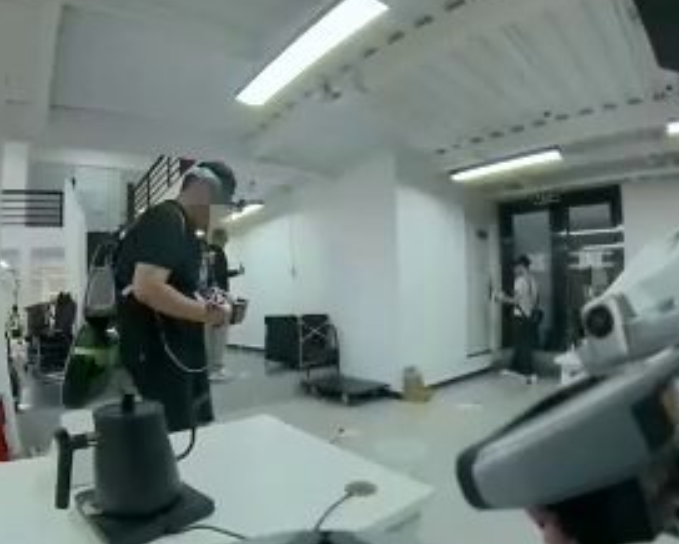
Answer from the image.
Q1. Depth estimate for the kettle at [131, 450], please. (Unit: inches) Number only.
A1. 16.7

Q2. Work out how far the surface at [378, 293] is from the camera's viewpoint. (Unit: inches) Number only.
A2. 163.6

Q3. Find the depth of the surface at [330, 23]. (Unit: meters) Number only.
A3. 1.744

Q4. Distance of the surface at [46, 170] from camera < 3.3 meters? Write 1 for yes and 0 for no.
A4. 0

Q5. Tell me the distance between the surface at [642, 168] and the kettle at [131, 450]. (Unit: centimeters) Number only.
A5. 543.1

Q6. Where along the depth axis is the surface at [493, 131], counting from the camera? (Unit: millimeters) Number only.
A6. 3810

